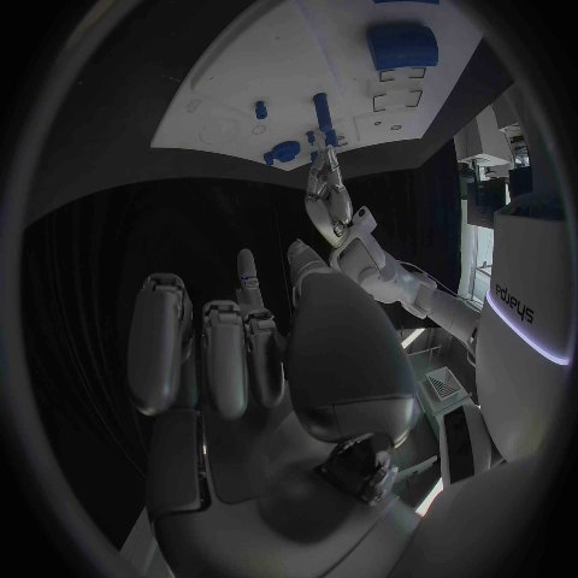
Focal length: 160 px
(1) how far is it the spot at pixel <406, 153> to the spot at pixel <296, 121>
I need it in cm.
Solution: 41.4 centimeters
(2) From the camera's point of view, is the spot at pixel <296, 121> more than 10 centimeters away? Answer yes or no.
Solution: yes
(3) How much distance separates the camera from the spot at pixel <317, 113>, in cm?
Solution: 14.8 centimeters
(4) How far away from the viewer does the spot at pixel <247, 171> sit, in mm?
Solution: 393 millimeters
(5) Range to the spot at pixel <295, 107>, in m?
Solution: 0.160 meters
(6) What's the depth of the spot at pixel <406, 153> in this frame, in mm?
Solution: 357 millimeters
